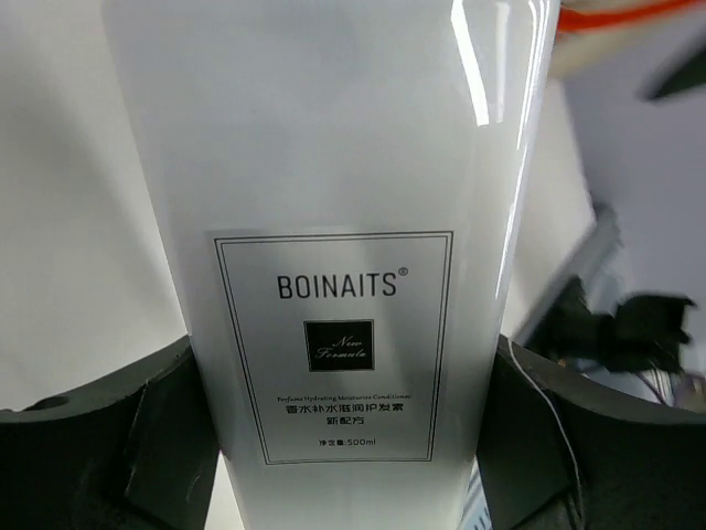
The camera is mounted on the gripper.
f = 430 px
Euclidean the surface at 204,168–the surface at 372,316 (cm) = 4
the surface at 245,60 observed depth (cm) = 7
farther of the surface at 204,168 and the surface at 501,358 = surface at 501,358
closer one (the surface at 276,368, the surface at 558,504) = surface at 558,504
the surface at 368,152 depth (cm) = 8
